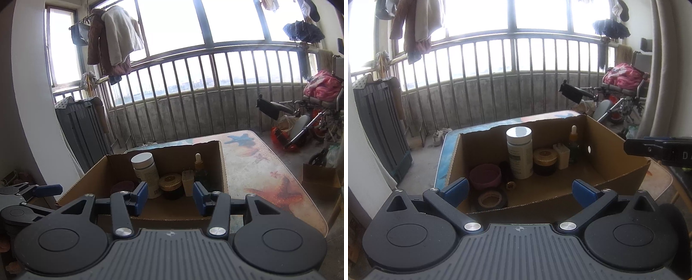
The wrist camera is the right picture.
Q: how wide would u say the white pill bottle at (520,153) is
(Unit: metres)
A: It's about 0.050 m across.
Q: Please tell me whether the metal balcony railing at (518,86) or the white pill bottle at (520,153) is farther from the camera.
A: It would be the metal balcony railing.
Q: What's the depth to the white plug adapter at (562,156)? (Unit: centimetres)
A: That's 34.8 cm.
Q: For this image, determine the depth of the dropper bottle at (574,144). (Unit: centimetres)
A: It's about 35.6 cm away.
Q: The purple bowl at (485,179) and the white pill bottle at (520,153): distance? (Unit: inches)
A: Around 3.9 in, point to point.
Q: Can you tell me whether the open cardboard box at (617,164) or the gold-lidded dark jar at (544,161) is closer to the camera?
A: That's the open cardboard box.
